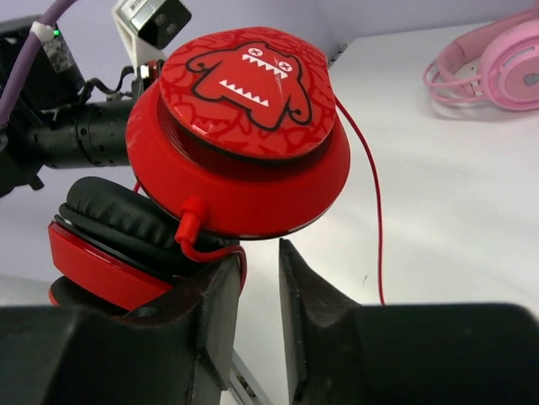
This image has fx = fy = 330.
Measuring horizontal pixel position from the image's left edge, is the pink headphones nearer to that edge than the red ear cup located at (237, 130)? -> no
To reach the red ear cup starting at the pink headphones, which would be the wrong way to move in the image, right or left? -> right
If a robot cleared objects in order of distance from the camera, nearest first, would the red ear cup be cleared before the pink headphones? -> yes
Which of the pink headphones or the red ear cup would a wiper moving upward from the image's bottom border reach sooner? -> the red ear cup
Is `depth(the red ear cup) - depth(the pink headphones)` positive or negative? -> negative
